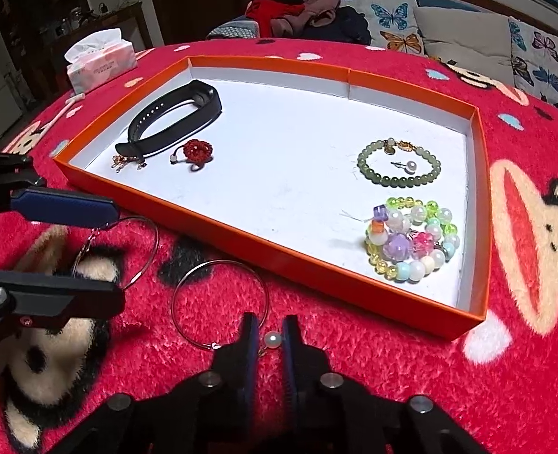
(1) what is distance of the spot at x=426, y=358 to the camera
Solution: ~11.0cm
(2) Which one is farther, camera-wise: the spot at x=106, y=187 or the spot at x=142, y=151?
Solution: the spot at x=142, y=151
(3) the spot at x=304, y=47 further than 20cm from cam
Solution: yep
